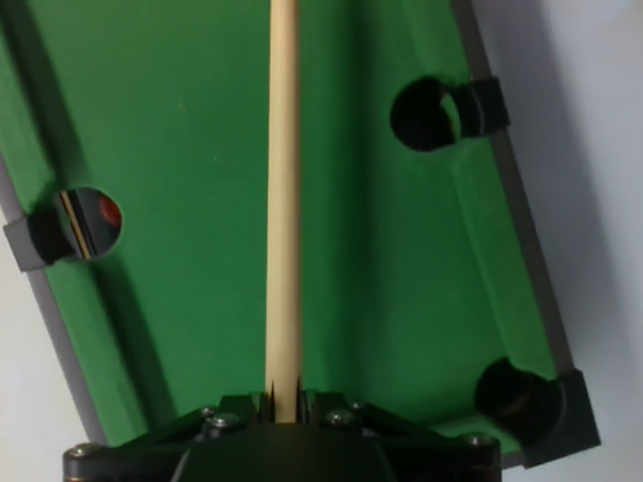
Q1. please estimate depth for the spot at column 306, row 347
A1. 29.9 cm

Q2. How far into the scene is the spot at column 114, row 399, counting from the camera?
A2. 28.2 cm

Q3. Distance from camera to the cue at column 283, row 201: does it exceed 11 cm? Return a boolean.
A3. true

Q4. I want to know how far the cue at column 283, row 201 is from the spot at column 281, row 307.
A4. 3.2 cm

